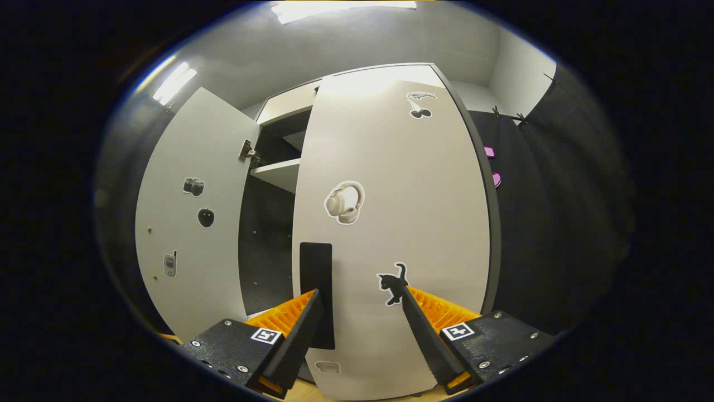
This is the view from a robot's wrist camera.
Q: what depth is the spot at (427,217) at
Answer in a sentence.
A: The camera is 206 millimeters from the spot at (427,217).
Q: what depth is the spot at (394,120) at
Answer in a sentence.
A: The camera is 254 millimeters from the spot at (394,120).
Q: what depth is the spot at (366,157) at
Answer in a sentence.
A: The camera is 246 millimeters from the spot at (366,157).
Q: what depth is the spot at (269,163) at
Answer in a sentence.
A: The camera is 445 millimeters from the spot at (269,163).
Q: what depth is the spot at (338,249) at
Answer in a sentence.
A: The camera is 222 millimeters from the spot at (338,249).
Q: what depth is the spot at (429,311) at
Answer in a sentence.
A: The camera is 102 millimeters from the spot at (429,311).
